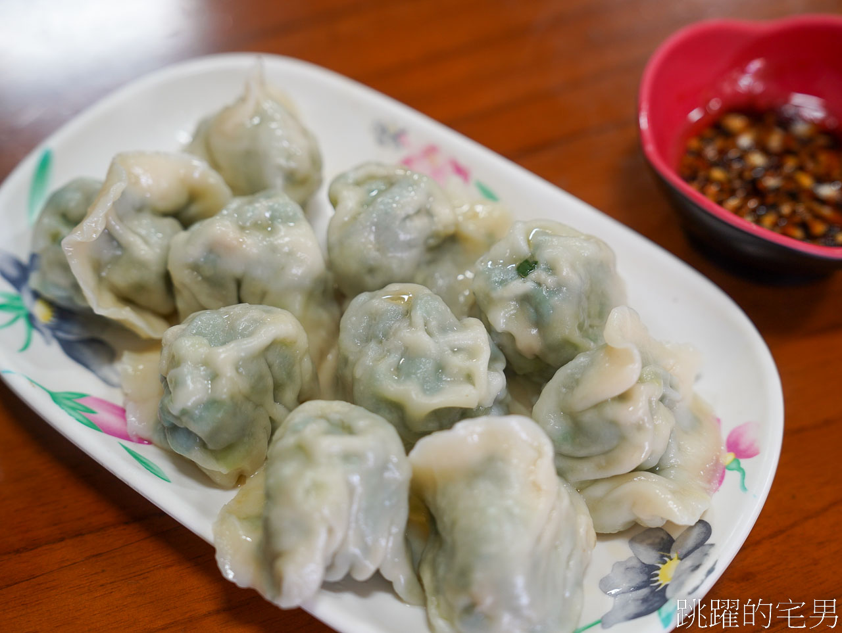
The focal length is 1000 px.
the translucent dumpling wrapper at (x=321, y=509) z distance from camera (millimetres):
237
